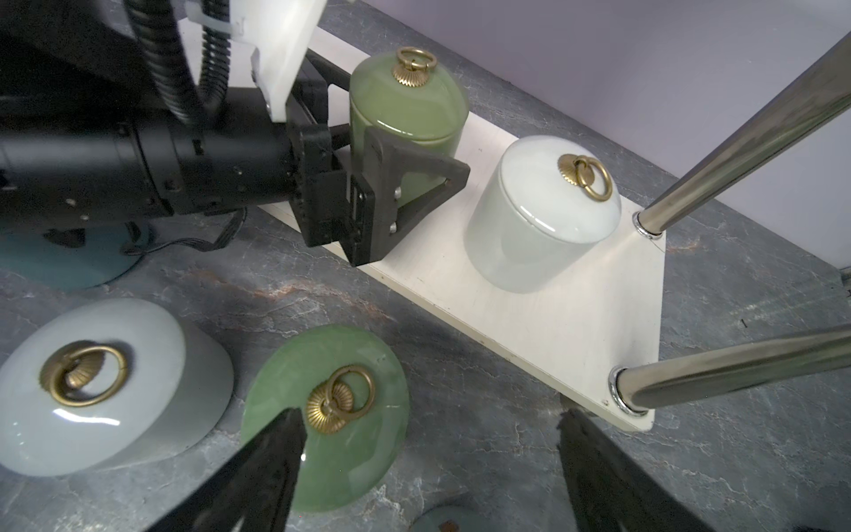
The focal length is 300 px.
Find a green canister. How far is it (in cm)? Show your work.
Location: (406, 95)
Edges: (350, 112), (467, 96)
Apparent size = sqrt((467 - 350)^2 + (112 - 96)^2) = 118 px
Actual size ≈ 6.7 cm
Distance from the camera = focal length * actual size / apparent size = 300 * 6.7 / 118 = 17.0 cm
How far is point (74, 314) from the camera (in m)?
0.15
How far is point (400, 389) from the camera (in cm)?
15.8
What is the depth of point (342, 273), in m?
0.27
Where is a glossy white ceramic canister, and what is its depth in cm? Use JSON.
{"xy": [119, 405], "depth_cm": 13.3}
